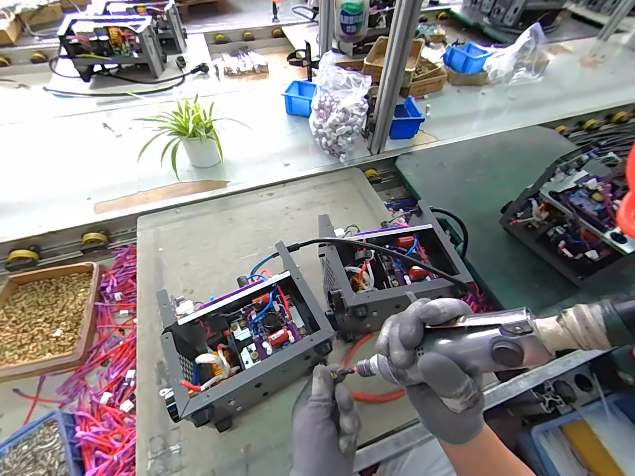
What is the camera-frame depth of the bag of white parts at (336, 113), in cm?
78.7
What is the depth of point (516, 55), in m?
0.98
